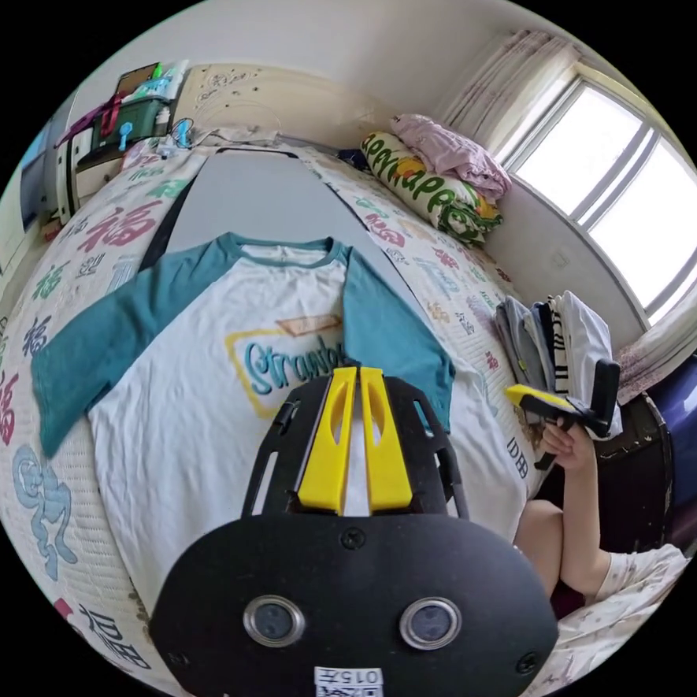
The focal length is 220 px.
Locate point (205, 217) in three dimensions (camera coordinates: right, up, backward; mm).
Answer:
(-366, 339, -450)

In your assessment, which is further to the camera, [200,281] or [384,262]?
[384,262]

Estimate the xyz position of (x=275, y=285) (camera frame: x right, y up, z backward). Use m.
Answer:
(-0.134, 0.116, -0.389)

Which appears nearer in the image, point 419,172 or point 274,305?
point 274,305

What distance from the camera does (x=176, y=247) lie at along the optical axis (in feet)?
1.188

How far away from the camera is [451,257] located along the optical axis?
97.6 centimetres

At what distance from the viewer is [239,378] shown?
0.900 feet

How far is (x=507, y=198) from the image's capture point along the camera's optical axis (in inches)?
47.23

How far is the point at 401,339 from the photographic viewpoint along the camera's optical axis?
0.425 m

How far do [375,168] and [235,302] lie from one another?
5.884 ft

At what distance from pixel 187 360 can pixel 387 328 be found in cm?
34.4

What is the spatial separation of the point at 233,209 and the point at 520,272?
69.38 inches

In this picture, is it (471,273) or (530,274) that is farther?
(530,274)

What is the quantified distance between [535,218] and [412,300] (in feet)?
4.999

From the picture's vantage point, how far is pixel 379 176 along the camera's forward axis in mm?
1444

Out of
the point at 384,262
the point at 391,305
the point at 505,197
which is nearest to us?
the point at 391,305

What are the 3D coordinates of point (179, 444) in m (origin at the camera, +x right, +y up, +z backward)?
(-0.199, -0.106, -0.200)

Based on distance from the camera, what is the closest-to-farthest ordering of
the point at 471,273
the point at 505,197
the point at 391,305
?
the point at 391,305
the point at 471,273
the point at 505,197

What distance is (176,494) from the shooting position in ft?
0.550

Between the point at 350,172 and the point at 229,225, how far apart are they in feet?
4.438

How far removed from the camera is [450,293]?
70.7 cm

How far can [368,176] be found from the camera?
4.781 feet

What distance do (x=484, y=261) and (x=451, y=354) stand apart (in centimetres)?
128.3
